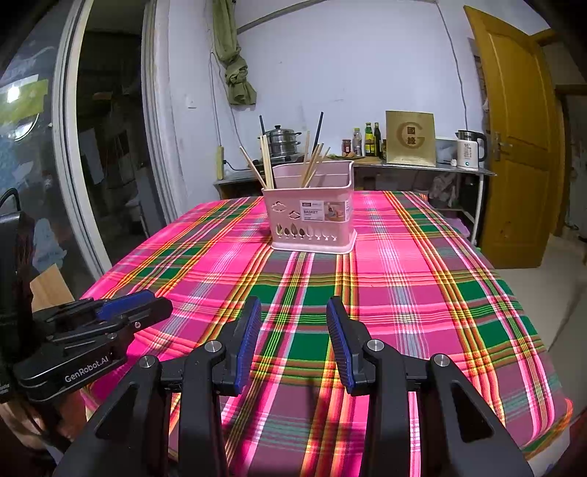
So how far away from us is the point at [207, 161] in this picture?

Approximately 1.351 m

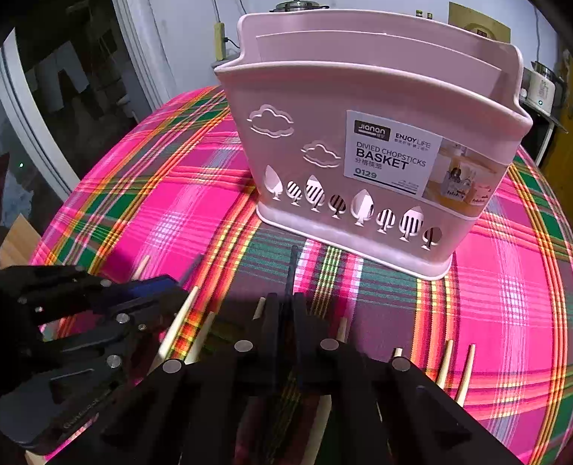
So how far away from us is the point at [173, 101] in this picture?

Approximately 0.455 m

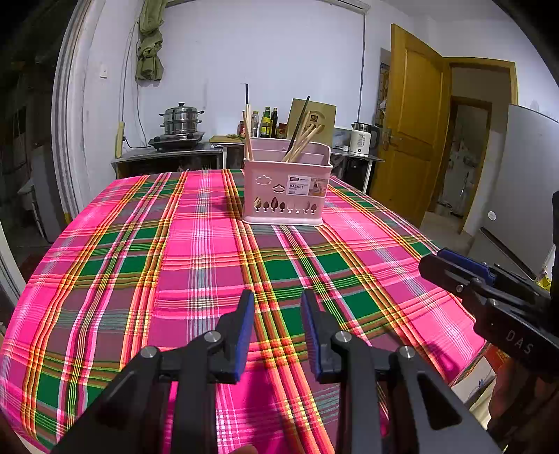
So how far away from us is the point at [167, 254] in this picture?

Approximately 0.271 m

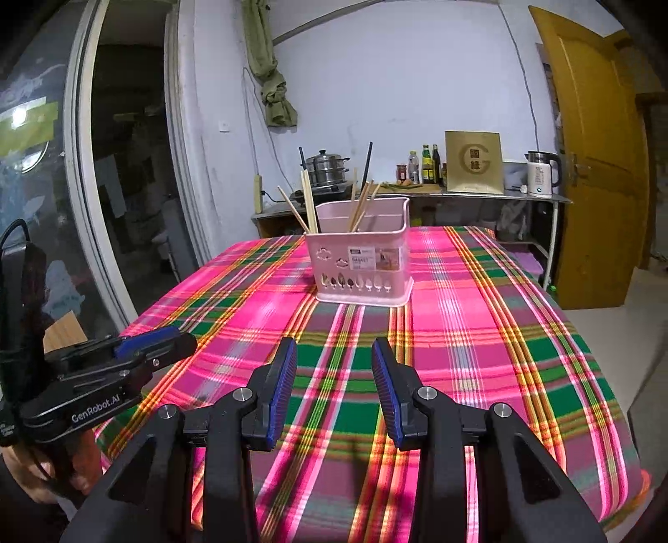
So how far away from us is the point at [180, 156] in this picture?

Approximately 1.097 m

